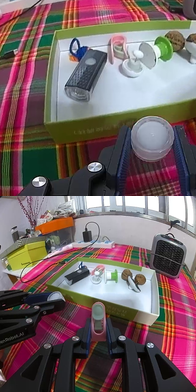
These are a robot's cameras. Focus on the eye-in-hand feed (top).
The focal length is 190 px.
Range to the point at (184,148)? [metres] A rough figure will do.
0.09 m.
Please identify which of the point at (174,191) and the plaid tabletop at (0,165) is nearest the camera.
The point at (174,191).
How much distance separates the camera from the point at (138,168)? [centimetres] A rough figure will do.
15 cm.
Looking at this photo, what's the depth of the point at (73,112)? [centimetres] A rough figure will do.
19 cm.
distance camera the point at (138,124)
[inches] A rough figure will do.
4 in.
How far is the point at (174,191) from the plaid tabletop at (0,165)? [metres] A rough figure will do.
0.16 m.
